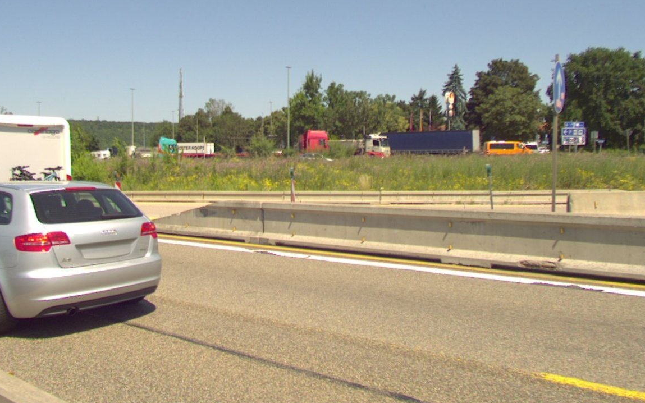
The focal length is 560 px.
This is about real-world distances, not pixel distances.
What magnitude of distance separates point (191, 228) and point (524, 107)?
7720 centimetres

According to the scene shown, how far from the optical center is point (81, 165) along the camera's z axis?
12579 mm

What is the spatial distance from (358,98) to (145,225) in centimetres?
6922

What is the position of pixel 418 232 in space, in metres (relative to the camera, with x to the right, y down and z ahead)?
(1.46, 0.45, 8.95)

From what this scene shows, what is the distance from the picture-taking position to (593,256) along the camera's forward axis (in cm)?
762

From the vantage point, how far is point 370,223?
9.46 meters

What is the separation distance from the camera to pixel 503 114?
77377mm

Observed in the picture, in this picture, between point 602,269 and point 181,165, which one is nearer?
point 602,269

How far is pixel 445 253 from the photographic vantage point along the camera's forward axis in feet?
28.5

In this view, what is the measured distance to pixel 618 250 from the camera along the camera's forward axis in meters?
7.46

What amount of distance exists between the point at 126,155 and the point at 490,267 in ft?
91.5

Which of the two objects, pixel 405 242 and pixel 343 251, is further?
pixel 343 251

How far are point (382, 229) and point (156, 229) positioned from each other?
15.7ft

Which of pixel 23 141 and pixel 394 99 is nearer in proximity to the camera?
pixel 23 141

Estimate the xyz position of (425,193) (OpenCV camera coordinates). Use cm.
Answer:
(388, -33, 2209)

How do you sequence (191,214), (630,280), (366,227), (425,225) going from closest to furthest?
(191,214) → (630,280) → (425,225) → (366,227)

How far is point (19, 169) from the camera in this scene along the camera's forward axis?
11.4m

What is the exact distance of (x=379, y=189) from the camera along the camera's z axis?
80.3 ft

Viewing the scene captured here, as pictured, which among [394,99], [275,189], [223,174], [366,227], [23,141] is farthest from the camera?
[394,99]

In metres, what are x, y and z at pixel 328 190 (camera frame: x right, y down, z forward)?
(0.18, -0.45, 23.28)

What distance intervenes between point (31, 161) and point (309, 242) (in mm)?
6501

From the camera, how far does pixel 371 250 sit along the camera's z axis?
367 inches

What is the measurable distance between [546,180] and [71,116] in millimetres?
17657
